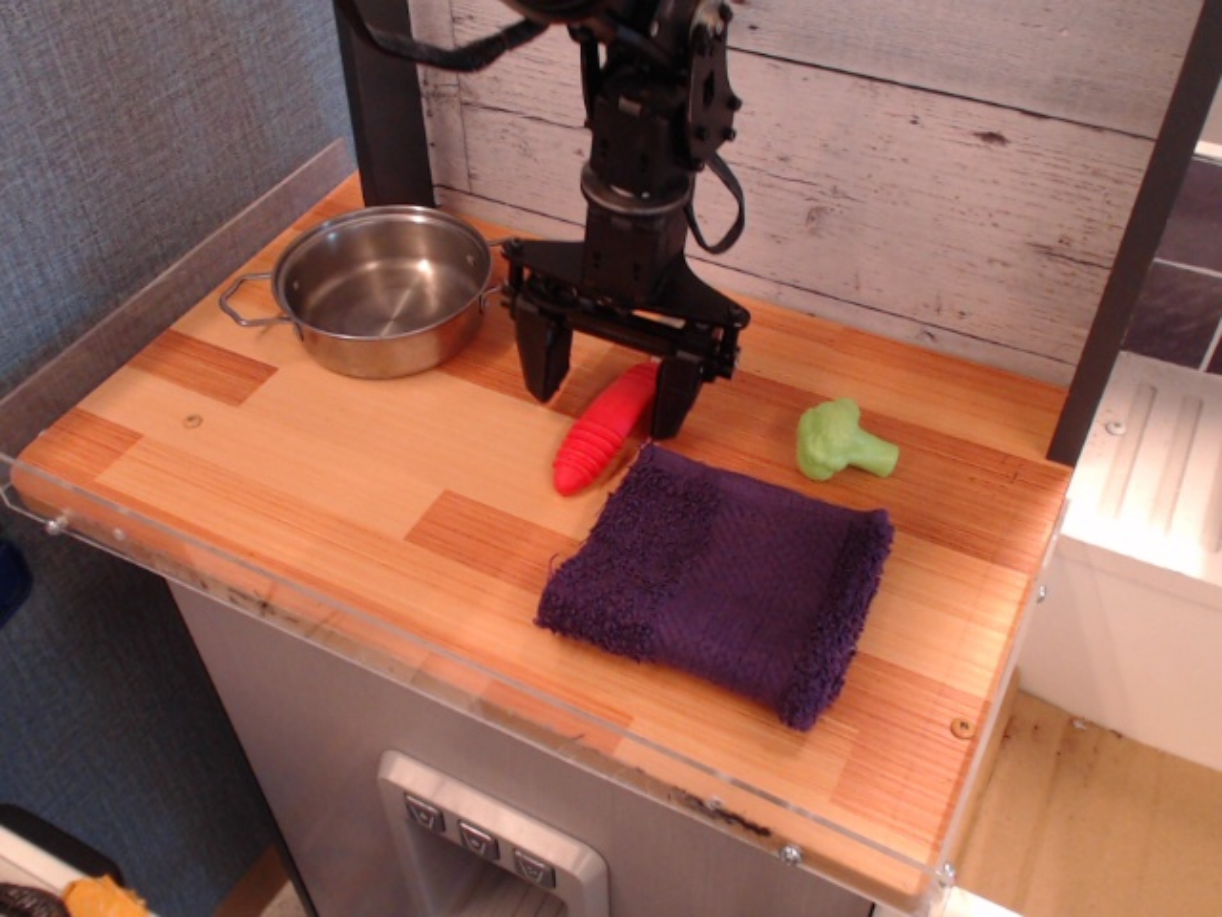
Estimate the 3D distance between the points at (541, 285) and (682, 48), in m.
0.13
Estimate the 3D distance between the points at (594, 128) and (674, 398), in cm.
11.3
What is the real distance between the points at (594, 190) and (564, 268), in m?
0.05
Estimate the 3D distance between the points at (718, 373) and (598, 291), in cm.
5.8
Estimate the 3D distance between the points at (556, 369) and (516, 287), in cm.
4.4
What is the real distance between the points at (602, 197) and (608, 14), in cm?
8.9
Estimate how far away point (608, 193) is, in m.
0.41
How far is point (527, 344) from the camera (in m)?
0.47
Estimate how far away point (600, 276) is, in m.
0.44
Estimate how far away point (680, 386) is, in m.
0.46
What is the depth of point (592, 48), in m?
0.39
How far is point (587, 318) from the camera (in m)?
0.47
